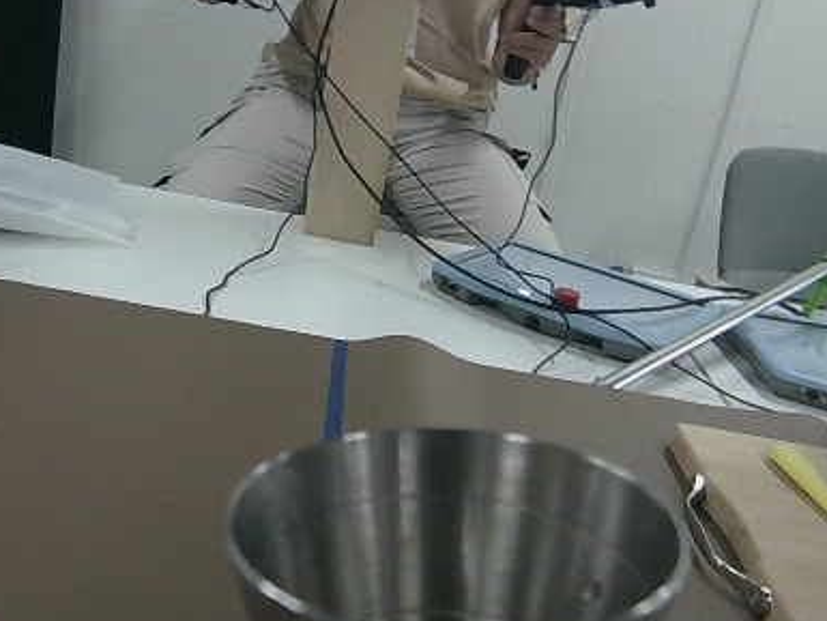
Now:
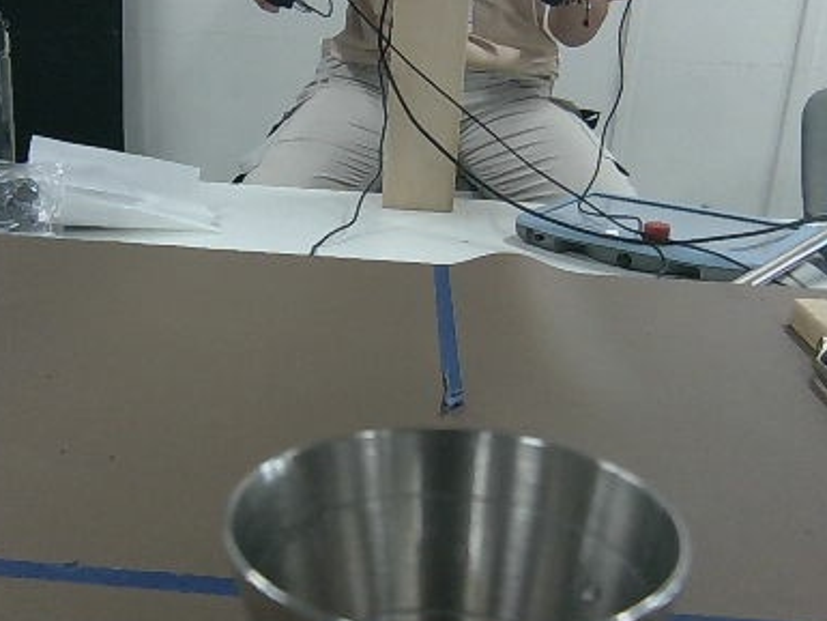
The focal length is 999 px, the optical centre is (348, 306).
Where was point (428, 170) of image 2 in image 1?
[351, 203]
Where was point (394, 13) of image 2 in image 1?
[333, 39]
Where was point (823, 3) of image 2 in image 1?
[760, 59]
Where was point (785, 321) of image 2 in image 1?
[665, 443]
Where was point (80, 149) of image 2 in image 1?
out of view
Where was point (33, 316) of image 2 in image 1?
out of view
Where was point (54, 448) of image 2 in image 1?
out of view
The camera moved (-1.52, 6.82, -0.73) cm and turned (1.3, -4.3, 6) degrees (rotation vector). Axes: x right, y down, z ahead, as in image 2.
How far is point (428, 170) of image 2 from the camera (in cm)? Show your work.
Same point in image 1: (351, 203)
Lens distortion: small
With the camera's turn undone = (351, 203) rotated by (-1.3, 4.3, -6) degrees = (416, 222)
Disparity in y = 222 - 170 = 52 px
Pixels from centre = 222 - 306 = -84 px
Depth = (focal length * move down - pixels from centre * move ahead) / disparity = (999 * 6.82 - (-84) * (-0.73)) / 52 = (6813.18 - 61.32) / 52 = 6751.86 / 52 = 129.8 cm
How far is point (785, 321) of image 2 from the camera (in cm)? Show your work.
Same point in image 1: (665, 443)
Lens distortion: small
With the camera's turn undone = (665, 443) rotated by (-1.3, 4.3, -6) degrees = (765, 431)
Disparity in y = 431 - 321 = 110 px
Pixels from centre = 431 - 306 = 125 px
Depth = (focal length * move down - pixels from centre * move ahead) / disparity = (999 * 6.82 - 125 * (-0.73)) / 110 = (6813.18 - (-91.25)) / 110 = 6904.43 / 110 = 62.8 cm
